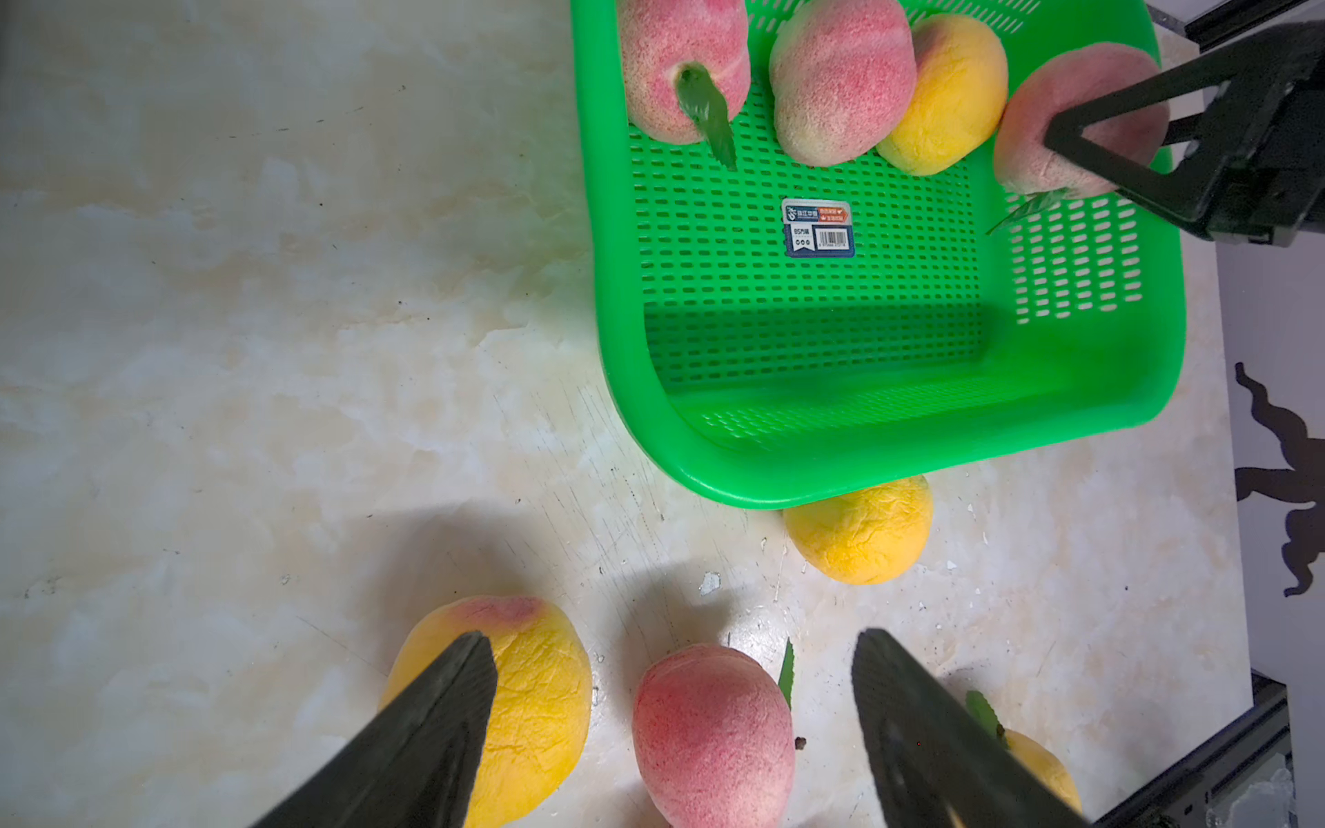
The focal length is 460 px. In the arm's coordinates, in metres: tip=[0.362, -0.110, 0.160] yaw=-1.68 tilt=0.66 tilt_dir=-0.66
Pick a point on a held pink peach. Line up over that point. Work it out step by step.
Held pink peach: pixel (1032, 107)
Where the gripper would land: (555, 532)
Offset right in the image ≈ 0.244 m
Offset up in the image ≈ 0.216 m
Image right, in the arm's axes = (cos(yaw), sin(yaw)) = (cos(-1.68), sin(-1.68)) = (-0.109, -0.994)
Image up, in the arm's axes = (-sin(yaw), cos(yaw)) = (0.994, -0.109)
Move = offset right * image right + offset up * image up = 0.244 * (-0.109, -0.994) + 0.216 * (0.994, -0.109) = (0.188, -0.266) m
Target = tip + move = (0.362, -0.110) + (0.188, -0.266) = (0.550, -0.376) m
Length of the move = sqrt(0.188^2 + (-0.266)^2) = 0.326 m
Already lined up (within 0.02 m)? 0.326 >= 0.02, so no
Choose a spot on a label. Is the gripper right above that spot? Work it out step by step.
Label: pixel (818, 227)
Where the gripper would land: (555, 532)
Offset right in the image ≈ 0.157 m
Offset up in the image ≈ 0.167 m
Image right, in the arm's axes = (cos(yaw), sin(yaw)) = (cos(-1.68), sin(-1.68)) = (-0.109, -0.994)
Image up, in the arm's axes = (-sin(yaw), cos(yaw)) = (0.994, -0.109)
Move = offset right * image right + offset up * image up = 0.157 * (-0.109, -0.994) + 0.167 * (0.994, -0.109) = (0.149, -0.174) m
Target = tip + move = (0.362, -0.110) + (0.149, -0.174) = (0.511, -0.284) m
Length of the move = sqrt(0.149^2 + (-0.174)^2) = 0.229 m
Lined up (within 0.02 m)? 0.229 >= 0.02, so no
